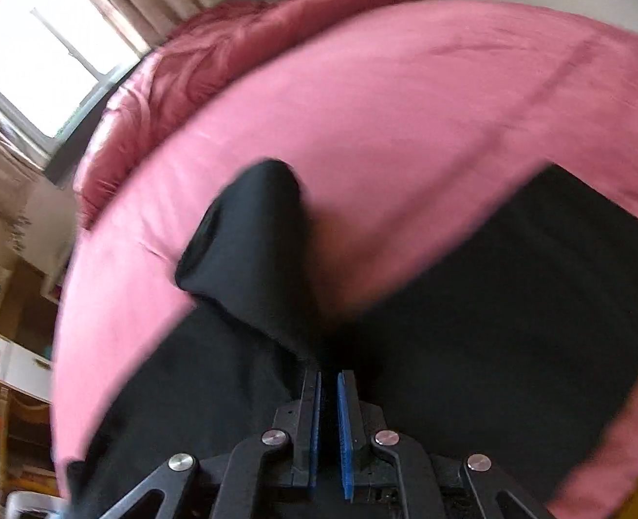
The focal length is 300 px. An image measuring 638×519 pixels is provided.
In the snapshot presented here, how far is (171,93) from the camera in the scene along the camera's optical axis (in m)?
0.806

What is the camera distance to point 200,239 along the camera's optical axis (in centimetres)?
27.1

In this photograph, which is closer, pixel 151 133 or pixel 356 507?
pixel 356 507

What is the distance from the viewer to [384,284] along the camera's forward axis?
0.177 m

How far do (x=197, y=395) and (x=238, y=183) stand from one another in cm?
18.3

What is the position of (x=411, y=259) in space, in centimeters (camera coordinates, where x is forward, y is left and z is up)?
(17.7, -5.6, 0.1)

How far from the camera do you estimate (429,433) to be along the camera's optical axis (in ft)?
0.411

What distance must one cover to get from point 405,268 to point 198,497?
0.519 feet

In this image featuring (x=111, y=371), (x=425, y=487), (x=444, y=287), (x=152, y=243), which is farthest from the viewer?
(x=152, y=243)

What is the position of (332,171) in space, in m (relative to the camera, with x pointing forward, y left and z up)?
(0.259, -0.012, 0.079)

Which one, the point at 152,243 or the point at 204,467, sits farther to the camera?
the point at 152,243

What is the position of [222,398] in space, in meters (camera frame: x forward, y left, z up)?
(0.187, 0.069, -0.096)

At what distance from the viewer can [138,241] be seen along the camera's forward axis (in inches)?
16.95

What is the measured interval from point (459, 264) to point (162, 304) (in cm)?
28.4

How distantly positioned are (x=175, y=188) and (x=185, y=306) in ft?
0.910

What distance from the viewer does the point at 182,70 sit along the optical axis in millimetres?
793

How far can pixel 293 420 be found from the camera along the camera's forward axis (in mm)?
89

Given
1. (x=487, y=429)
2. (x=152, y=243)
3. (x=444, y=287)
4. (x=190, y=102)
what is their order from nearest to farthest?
1. (x=487, y=429)
2. (x=444, y=287)
3. (x=152, y=243)
4. (x=190, y=102)

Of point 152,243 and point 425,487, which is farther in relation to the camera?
point 152,243

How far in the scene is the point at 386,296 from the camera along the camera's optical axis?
0.566ft

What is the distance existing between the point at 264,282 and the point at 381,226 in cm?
8.7

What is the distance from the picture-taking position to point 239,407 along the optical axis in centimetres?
17.6

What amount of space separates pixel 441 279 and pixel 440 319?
24 mm
